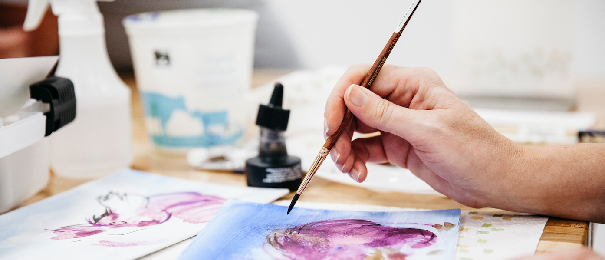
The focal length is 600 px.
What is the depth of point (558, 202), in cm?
40.0
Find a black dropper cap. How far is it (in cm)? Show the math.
Pixel: (274, 111)
Opposite edges: (270, 129), (279, 83)
Apparent size = sqrt((279 - 270)**2 + (129 - 83)**2) = 47 px
True size ~ 3.7 cm
Distance = focal length * true size / apparent size = 600 * 3.7 / 47 = 47.2 cm
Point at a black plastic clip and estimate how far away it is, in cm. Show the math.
Pixel: (55, 101)
Opposite edges: (49, 77), (62, 126)
Apparent size = sqrt((62 - 49)**2 + (126 - 77)**2) = 51 px
True size ~ 3.8 cm
Distance = focal length * true size / apparent size = 600 * 3.8 / 51 = 44.7 cm
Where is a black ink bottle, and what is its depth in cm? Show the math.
Pixel: (274, 149)
Opposite edges: (274, 187), (275, 84)
Apparent size = sqrt((275 - 274)**2 + (187 - 84)**2) = 103 px
True size ~ 8.2 cm
Distance = focal length * true size / apparent size = 600 * 8.2 / 103 = 47.8 cm
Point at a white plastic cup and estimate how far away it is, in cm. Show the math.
Pixel: (193, 74)
Opposite edges: (190, 9), (196, 146)
Apparent size = sqrt((196 - 190)**2 + (146 - 9)**2) = 137 px
True size ~ 13.3 cm
Distance = focal length * true size / apparent size = 600 * 13.3 / 137 = 58.2 cm
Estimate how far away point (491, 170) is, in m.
0.397
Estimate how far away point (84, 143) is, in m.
0.529
